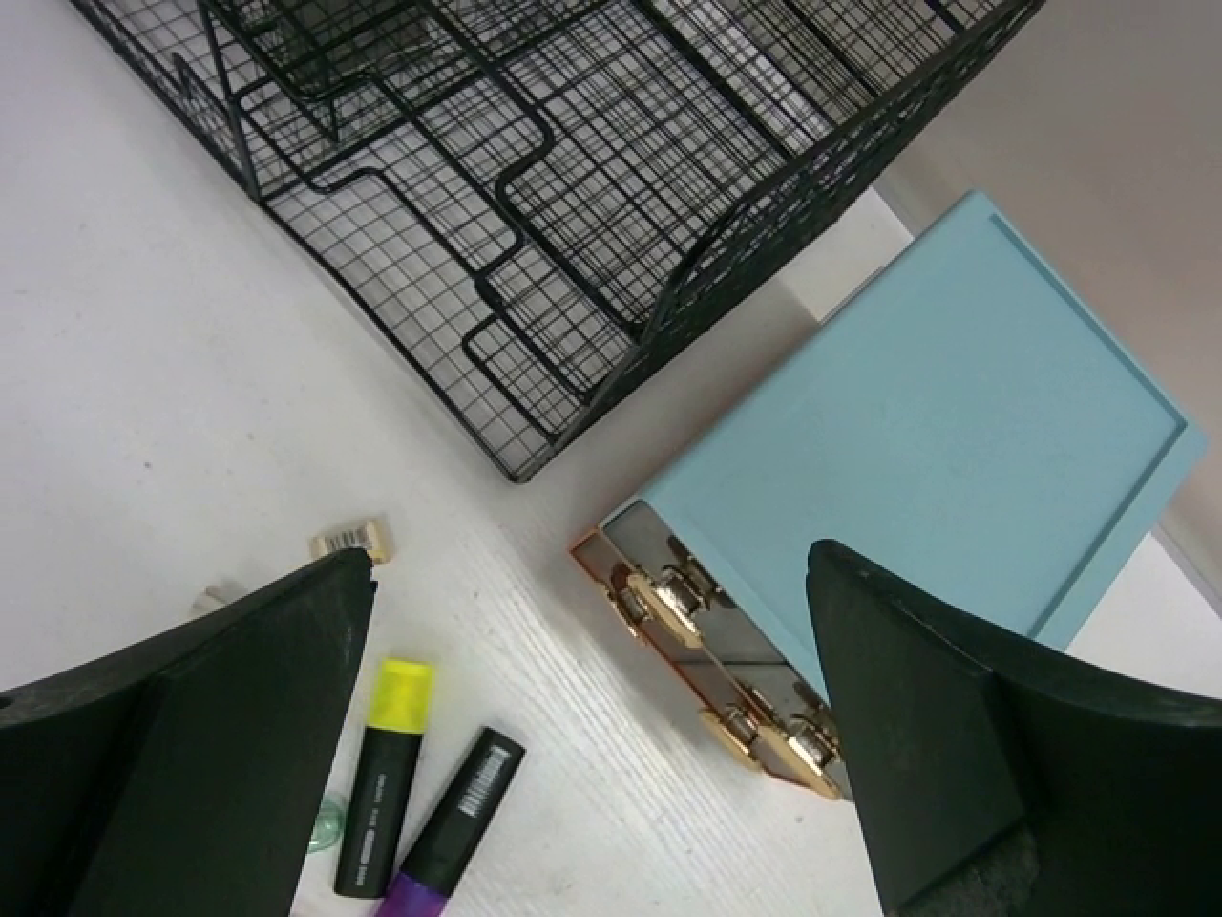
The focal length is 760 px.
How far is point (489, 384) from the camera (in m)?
0.423
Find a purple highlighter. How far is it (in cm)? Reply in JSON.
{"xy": [434, 864], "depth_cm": 34.3}
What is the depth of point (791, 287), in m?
0.493
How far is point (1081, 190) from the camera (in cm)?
45.0
